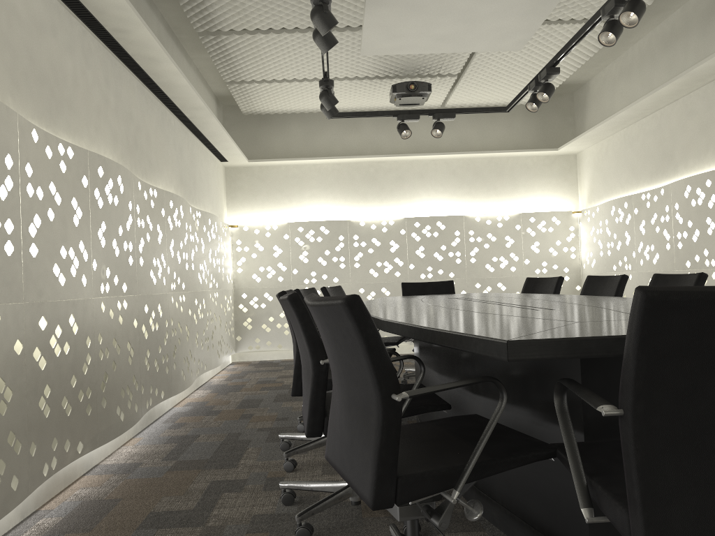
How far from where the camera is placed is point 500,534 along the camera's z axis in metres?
1.86

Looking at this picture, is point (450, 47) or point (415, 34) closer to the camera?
point (415, 34)

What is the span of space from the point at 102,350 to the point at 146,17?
2.24 m

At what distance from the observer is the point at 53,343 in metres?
2.44

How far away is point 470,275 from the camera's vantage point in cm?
634

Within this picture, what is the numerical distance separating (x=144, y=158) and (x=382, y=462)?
2976mm

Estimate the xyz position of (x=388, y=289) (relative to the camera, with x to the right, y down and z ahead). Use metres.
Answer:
(0.32, 0.22, 6.31)

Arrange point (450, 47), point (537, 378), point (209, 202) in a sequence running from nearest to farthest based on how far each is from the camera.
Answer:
1. point (537, 378)
2. point (450, 47)
3. point (209, 202)

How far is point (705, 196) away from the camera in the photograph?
4171 mm

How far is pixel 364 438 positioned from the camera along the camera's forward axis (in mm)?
1341

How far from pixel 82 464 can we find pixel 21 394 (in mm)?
726

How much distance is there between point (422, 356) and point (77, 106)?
6.27 feet

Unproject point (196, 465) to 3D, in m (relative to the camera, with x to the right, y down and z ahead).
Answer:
(-0.71, 0.87, 2.72)

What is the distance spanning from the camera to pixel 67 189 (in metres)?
2.51

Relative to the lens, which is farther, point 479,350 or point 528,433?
point 528,433

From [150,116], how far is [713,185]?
12.0 feet

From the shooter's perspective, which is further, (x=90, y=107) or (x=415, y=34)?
(x=415, y=34)

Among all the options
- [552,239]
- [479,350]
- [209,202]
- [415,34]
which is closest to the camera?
[479,350]

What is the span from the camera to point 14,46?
7.35ft

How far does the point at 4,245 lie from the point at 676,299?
196cm

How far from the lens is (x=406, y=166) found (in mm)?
6498

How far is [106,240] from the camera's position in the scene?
2.90 metres

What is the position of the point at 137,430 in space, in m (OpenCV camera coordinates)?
(-1.20, 0.89, 3.40)
